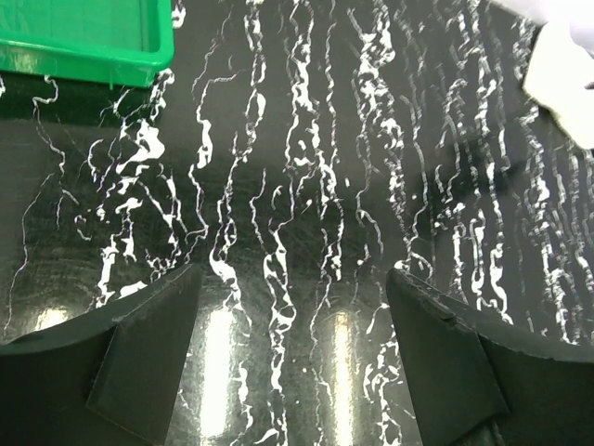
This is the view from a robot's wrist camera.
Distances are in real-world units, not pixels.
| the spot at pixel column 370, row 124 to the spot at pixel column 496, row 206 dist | 23.7 cm |
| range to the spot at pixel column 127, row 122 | 34.0 cm |
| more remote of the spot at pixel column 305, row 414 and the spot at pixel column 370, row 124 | the spot at pixel column 370, row 124 |
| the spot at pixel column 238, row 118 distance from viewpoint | 38.9 cm |
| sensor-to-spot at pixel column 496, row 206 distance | 53.7 cm |
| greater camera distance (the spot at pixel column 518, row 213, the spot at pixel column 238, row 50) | the spot at pixel column 518, row 213 |
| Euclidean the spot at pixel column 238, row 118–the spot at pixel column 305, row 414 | 31.1 cm |
